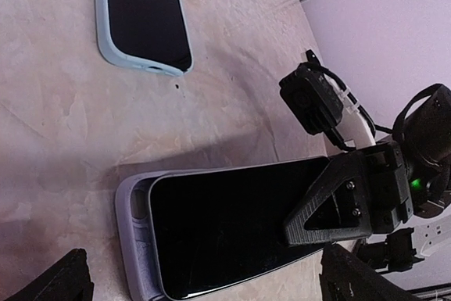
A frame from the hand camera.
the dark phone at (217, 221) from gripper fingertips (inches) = 2.1
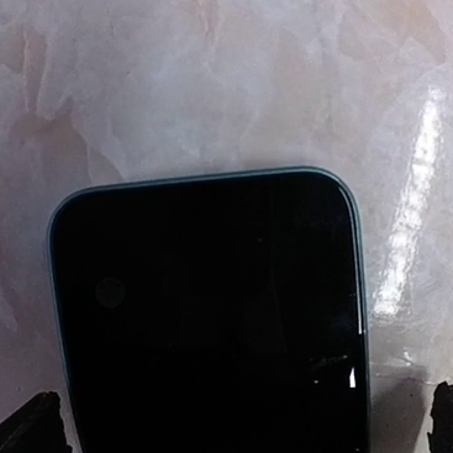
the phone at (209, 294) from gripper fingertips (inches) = 1.3
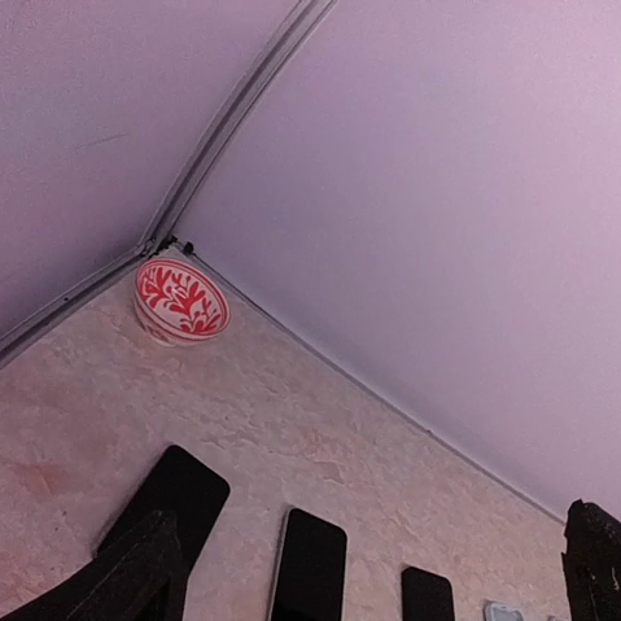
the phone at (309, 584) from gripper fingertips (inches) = 13.1
